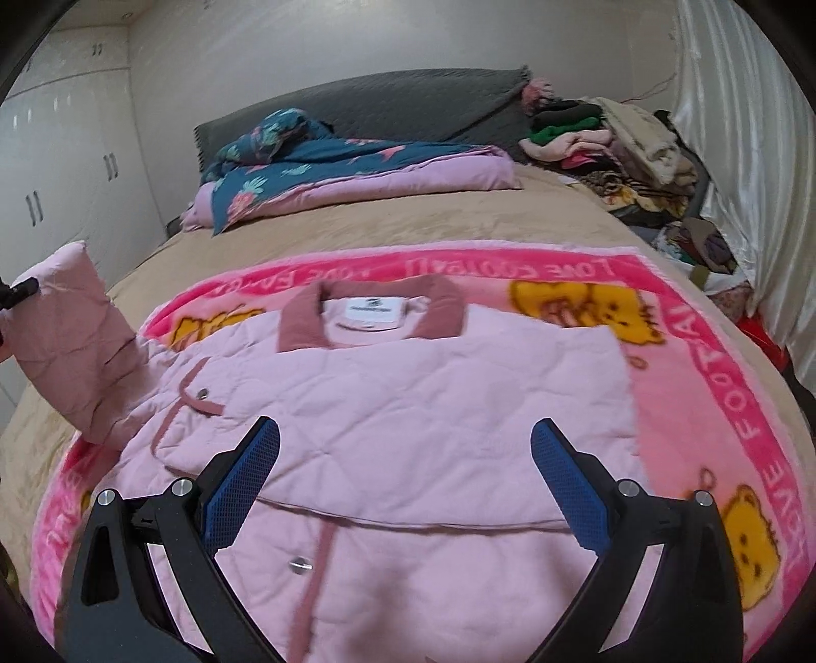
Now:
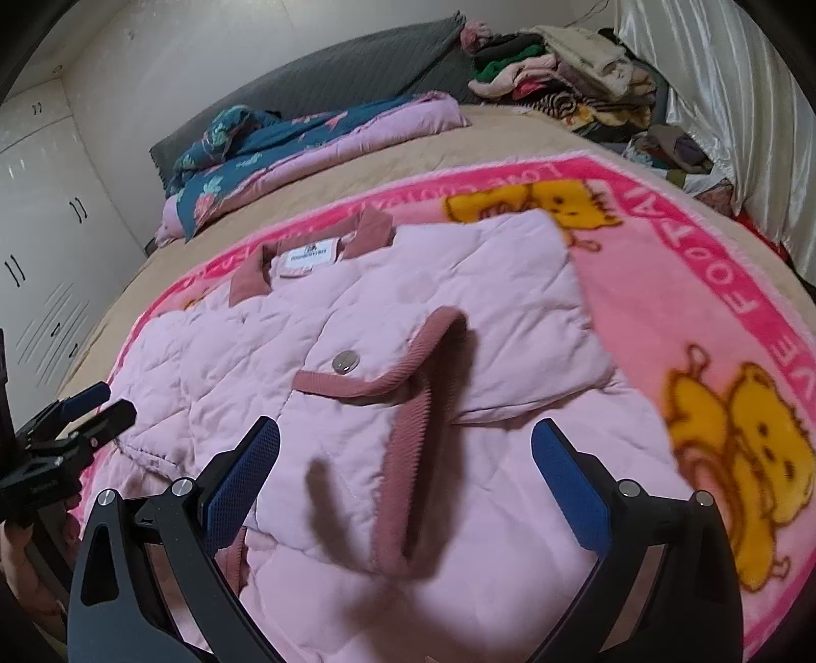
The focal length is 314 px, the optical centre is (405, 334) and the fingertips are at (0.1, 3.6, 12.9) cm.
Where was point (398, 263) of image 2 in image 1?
[487, 360]
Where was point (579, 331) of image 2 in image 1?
[633, 458]
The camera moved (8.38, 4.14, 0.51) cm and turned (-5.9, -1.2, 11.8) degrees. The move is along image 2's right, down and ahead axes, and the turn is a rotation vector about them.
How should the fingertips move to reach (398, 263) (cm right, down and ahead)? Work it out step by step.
In image 1: (487, 360)
Lens distortion: small
Corrected for the turn = (487, 360) rotated by (5.9, 1.2, -11.8) degrees = (494, 310)
Parallax in x = 494 - 398 = 96 px
Pixels from centre = 494 - 405 = 89 px
Depth = (focal length * move right - pixels from centre * move ahead) / parallax = (314 * 8.38 - 89 * 0.51) / 96 = (2631.32 - 45.39) / 96 = 2585.93 / 96 = 26.9 cm
Right of the camera = (x - centre x) * depth / focal length = (398 - 405) * 26.9 / 314 = -0.6 cm
Down from the camera = (y - centre y) * depth / focal length = (263 - 334) * 26.9 / 314 = -6.1 cm
From the fingertips = (right, down, depth) - fingertips = (-0.6, -6.1, 26.9) - (0.1, 3.6, 12.9) = (-0.7, -9.7, 14.0) cm
If I closed now, would that point be between the fingertips? no
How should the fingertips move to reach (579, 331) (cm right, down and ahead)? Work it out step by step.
In image 1: (633, 458)
Lens distortion: too large to triangulate
Estimated depth: about 17.6 cm
Right of the camera: about 10.9 cm
Down from the camera: about -0.2 cm
From the fingertips = (right, down, depth) - fingertips = (10.9, -0.2, 17.6) - (0.1, 3.6, 12.9) = (10.8, -3.8, 4.7) cm
If I closed now, would that point be between the fingertips? no
